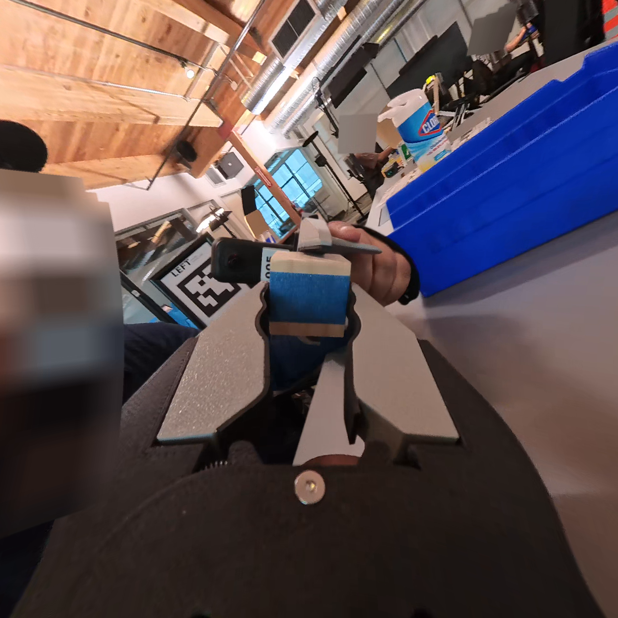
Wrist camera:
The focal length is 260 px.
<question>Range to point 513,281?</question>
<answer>25.7 centimeters</answer>
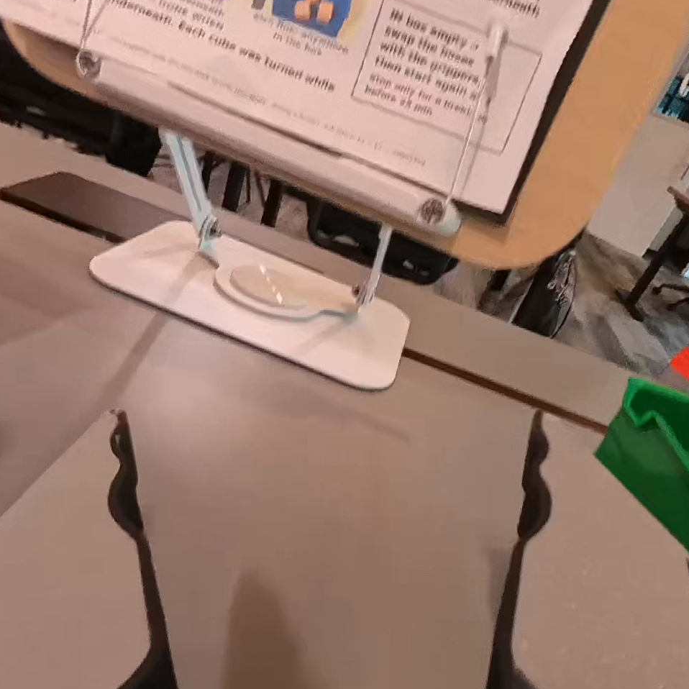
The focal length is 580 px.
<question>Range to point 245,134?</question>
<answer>32.1 centimeters</answer>
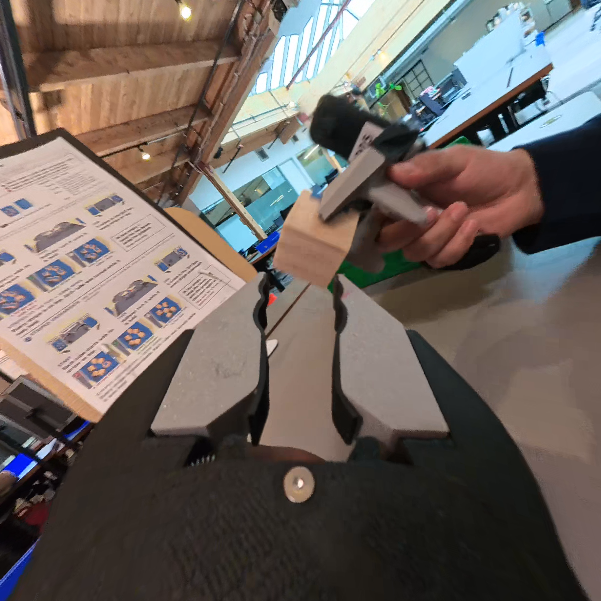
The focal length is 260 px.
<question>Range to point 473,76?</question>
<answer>273.5 centimeters</answer>
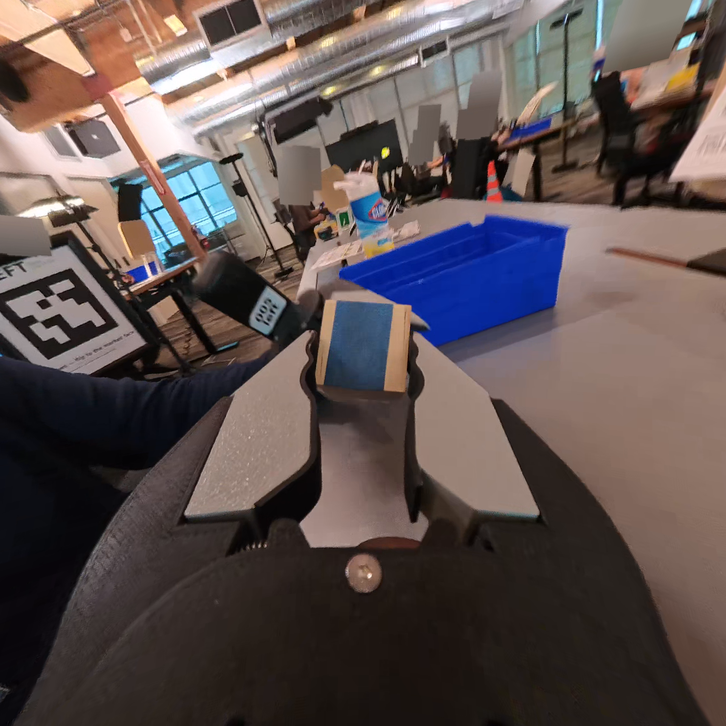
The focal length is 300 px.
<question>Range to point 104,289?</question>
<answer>72.9 centimeters</answer>
